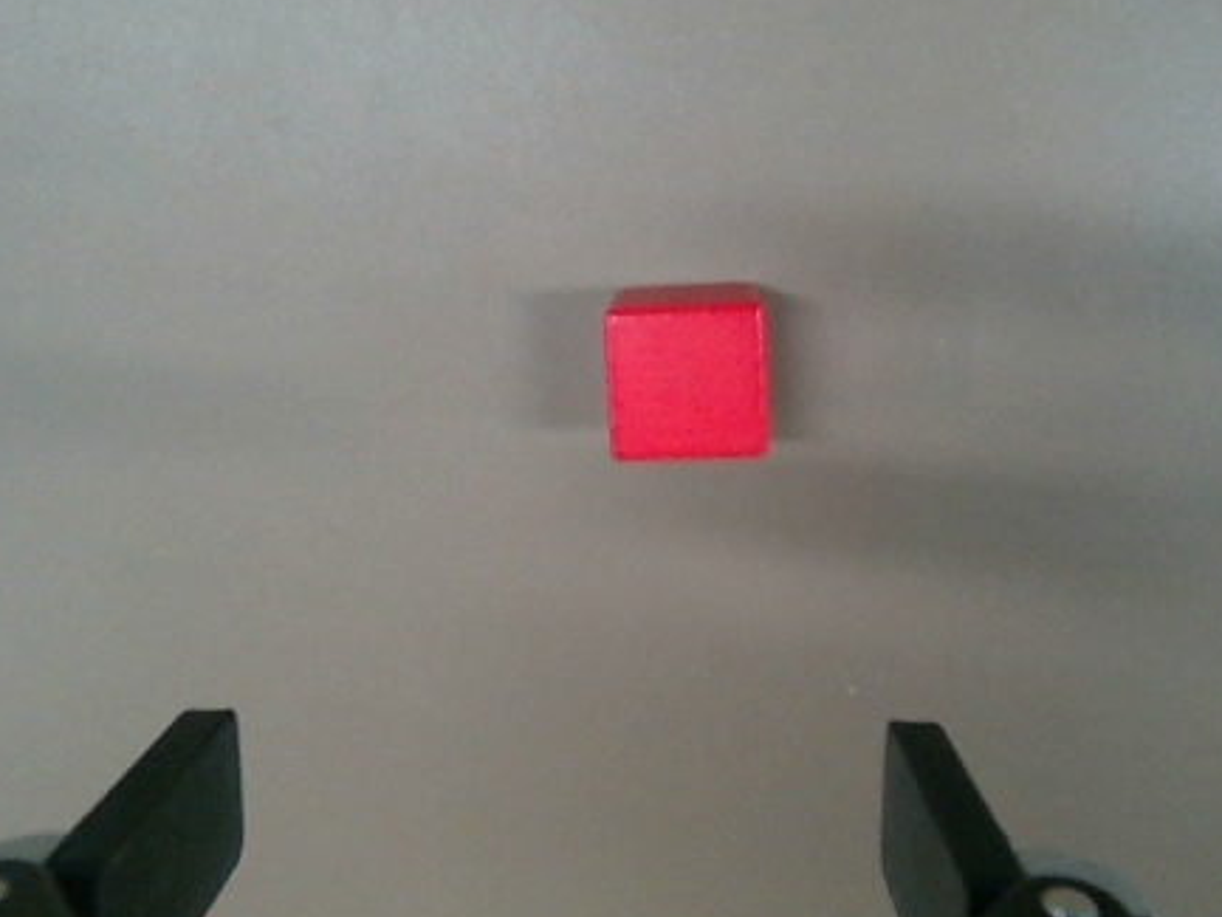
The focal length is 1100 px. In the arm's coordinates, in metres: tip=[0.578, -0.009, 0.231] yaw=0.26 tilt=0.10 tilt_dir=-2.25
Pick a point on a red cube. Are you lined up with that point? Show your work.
Red cube: pixel (684, 371)
Spot straight below the gripper: (656, 448)
Gap right in the picture ≈ 0.013 m
Gap up in the picture ≈ 0.036 m
Picture right, in the arm's axes = (cos(yaw), sin(yaw)) = (cos(0.26), sin(0.26)) = (0.966, 0.257)
Picture up, in the arm's axes = (-sin(yaw), cos(yaw)) = (-0.257, 0.966)
Move = gap right × picture right + gap up × picture up = 0.013 × (0.966, 0.257) + 0.036 × (-0.257, 0.966) = (0.003, 0.038) m
Goal = tip + move = (0.578, -0.009) + (0.003, 0.038) = (0.581, 0.029) m
Length of the move = √(0.003² + 0.038²) = 0.038 m
Lined up (within 0.02 m)? 0.038 ≥ 0.02, so no
